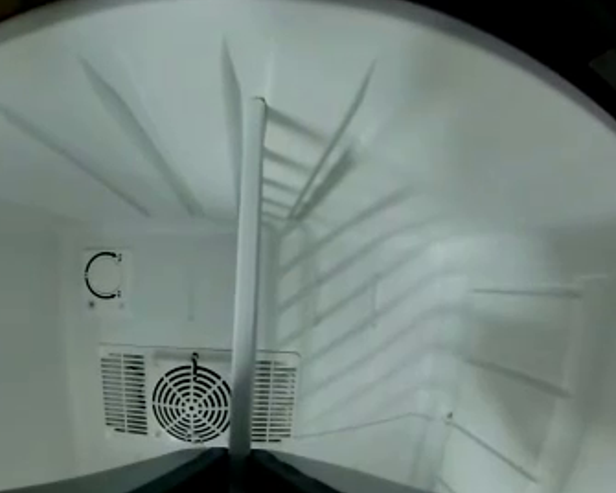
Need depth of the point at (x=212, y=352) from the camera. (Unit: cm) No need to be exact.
It's about 24 cm away.
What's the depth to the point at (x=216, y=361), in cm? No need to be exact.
Maybe 24 cm.
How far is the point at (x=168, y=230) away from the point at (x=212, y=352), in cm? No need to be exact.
That's roughly 12 cm.
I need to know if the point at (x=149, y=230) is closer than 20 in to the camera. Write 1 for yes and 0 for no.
1
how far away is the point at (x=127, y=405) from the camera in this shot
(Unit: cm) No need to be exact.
Roughly 21 cm from the viewpoint.
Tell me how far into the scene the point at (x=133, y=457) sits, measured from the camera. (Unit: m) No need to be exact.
Maybe 0.20 m.
